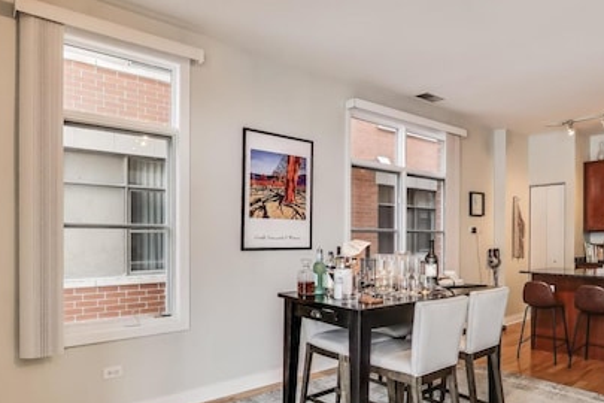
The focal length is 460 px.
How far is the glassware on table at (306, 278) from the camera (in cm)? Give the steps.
Edges: (304, 258), (306, 294)
True size ≈ 23.4 cm
Apparent size = √((306 − 304)² + (294 − 258)²) = 36 px
Depth = focal length × true size ÷ apparent size = 460 × 23.4 ÷ 36 = 299.0 cm
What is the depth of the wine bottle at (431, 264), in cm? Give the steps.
Edges: (431, 239), (431, 289)
True size ≈ 36.8 cm
Apparent size = 289 − 239 = 50 px
Depth = focal length × true size ÷ apparent size = 460 × 36.8 ÷ 50 = 338.6 cm
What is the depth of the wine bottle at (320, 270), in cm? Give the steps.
Edges: (320, 247), (319, 294)
True size ≈ 30.4 cm
Apparent size = √((320 − 319)² + (294 − 247)²) = 47 px
Depth = focal length × true size ÷ apparent size = 460 × 30.4 ÷ 47 = 297.5 cm
